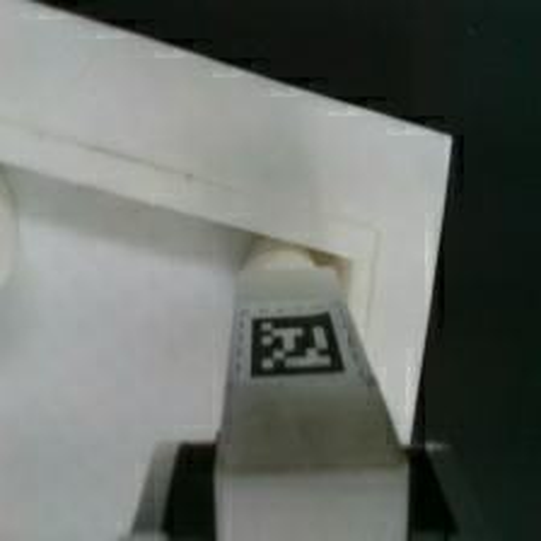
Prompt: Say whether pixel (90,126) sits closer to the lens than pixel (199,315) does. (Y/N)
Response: Y.

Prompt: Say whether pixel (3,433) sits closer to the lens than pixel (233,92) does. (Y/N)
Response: N.

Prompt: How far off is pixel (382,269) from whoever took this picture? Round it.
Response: It's roughly 12 cm from the lens.

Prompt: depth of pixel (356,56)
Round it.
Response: 14 cm or so.

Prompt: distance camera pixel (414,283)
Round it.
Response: About 13 cm.

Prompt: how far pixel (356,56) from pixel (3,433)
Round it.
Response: roughly 16 cm

